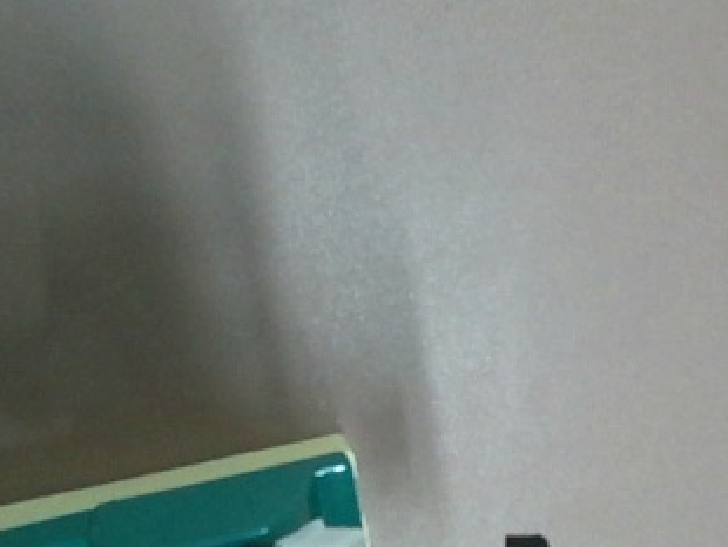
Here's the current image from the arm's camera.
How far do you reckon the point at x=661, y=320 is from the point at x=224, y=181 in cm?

11.1

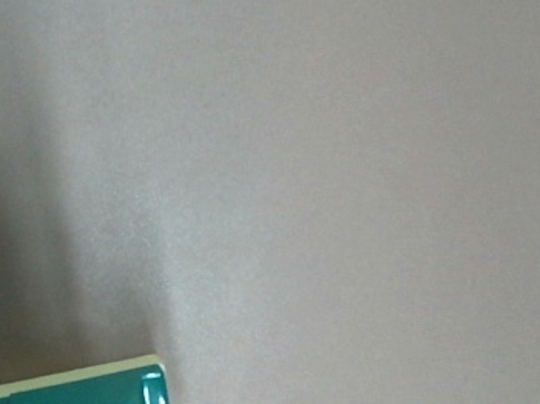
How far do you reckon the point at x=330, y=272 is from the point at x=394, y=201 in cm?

4.0

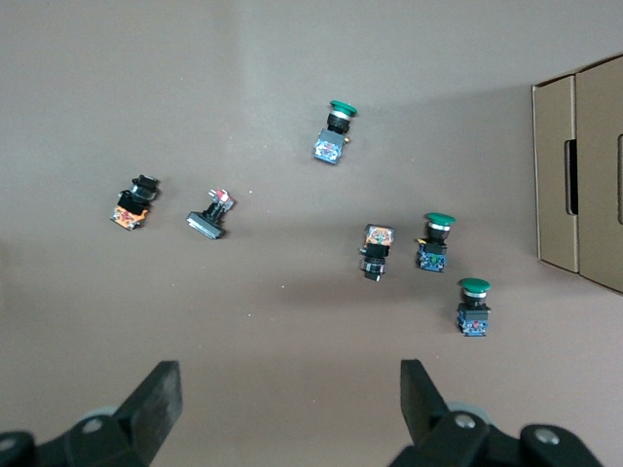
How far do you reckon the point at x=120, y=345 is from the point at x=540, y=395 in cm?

65.5

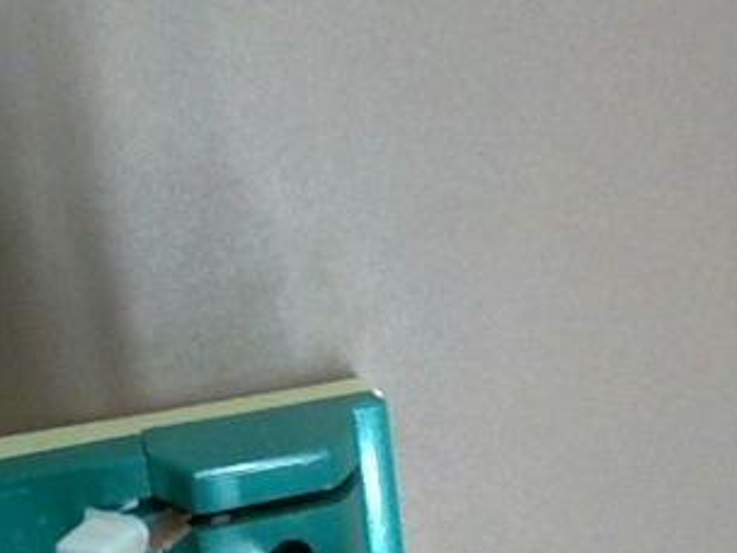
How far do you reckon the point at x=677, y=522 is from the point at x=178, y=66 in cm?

17.0

